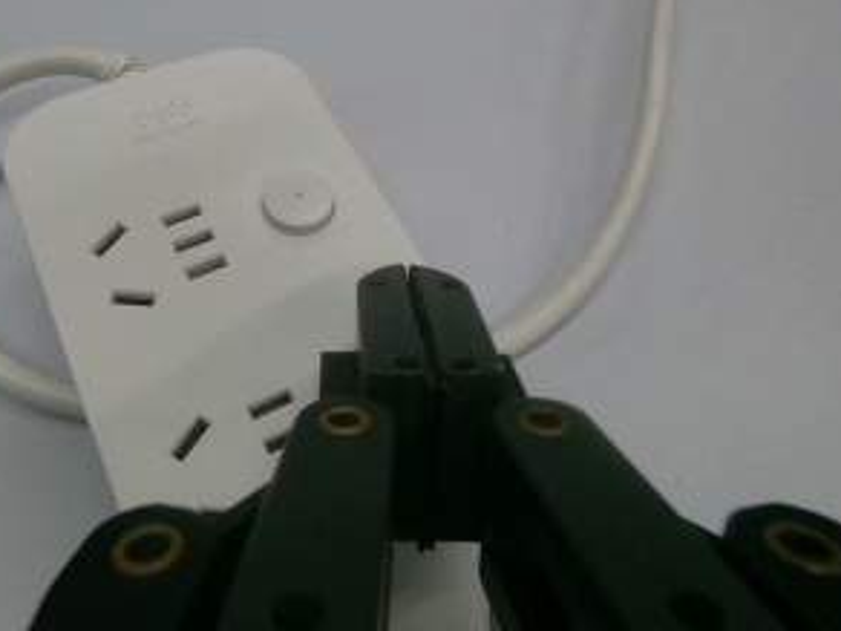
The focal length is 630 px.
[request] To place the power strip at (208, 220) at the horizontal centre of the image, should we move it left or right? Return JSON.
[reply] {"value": "right"}
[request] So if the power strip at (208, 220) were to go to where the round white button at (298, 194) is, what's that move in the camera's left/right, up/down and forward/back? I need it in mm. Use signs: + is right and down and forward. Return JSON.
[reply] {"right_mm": 17, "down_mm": -5, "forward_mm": 2}
